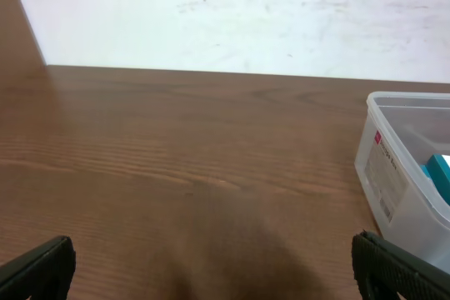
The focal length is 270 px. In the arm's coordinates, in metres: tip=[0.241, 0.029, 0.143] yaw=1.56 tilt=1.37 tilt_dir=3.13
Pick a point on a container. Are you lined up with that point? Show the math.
Container: pixel (421, 124)
Where the gripper would land if lowered vertically: below the image
Offset right in the image ≈ 0.243 m
Offset up in the image ≈ 0.226 m
Image right, in the arm's axes = (cos(yaw), sin(yaw)) = (cos(1.56), sin(1.56)) = (0.011, 1.000)
Image up, in the arm's axes = (-sin(yaw), cos(yaw)) = (-1.000, 0.011)
Move = offset right × image right + offset up × image up = 0.243 × (0.011, 1.000) + 0.226 × (-1.000, 0.011) = (-0.223, 0.245) m
New position = tip + move = (0.241, 0.029) + (-0.223, 0.245) = (0.018, 0.274) m
Distance to move = √((-0.223)² + 0.245²) = 0.331 m
Lined up (within 0.02 m)? 0.331 ≥ 0.02, so no
